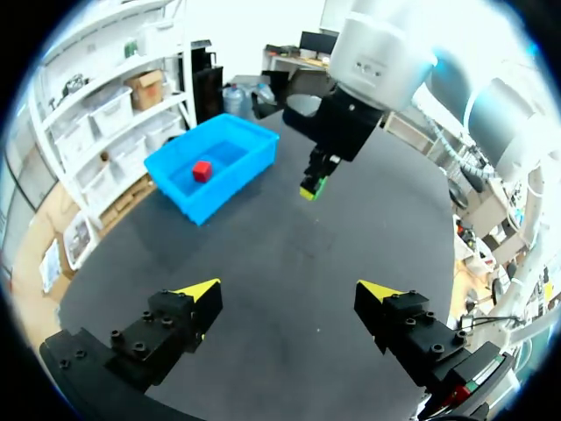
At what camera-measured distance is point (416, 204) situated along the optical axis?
0.414 meters

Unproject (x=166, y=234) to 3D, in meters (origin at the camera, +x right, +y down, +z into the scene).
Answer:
(-0.205, 0.034, 0.263)

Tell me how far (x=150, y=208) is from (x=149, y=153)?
1.241m

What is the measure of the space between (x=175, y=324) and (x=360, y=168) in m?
0.488

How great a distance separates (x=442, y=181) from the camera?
1.756 feet

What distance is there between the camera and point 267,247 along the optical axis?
284mm

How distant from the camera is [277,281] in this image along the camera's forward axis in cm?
25.5

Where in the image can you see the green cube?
(319, 187)

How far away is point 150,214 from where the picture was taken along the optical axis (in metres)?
0.278

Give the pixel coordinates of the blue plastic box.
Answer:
[188, 197]

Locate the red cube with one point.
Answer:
(202, 171)

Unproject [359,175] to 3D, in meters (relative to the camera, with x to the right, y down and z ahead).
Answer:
(0.178, -0.097, 0.430)

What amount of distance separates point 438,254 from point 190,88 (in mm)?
1664

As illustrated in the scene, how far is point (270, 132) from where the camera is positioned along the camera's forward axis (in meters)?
0.349

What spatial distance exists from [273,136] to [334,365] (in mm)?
409

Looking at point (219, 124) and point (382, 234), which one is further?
point (219, 124)

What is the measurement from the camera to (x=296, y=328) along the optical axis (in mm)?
219

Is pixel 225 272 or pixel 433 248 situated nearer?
pixel 225 272

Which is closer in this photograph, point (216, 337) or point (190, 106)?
point (216, 337)

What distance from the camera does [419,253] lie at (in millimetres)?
324
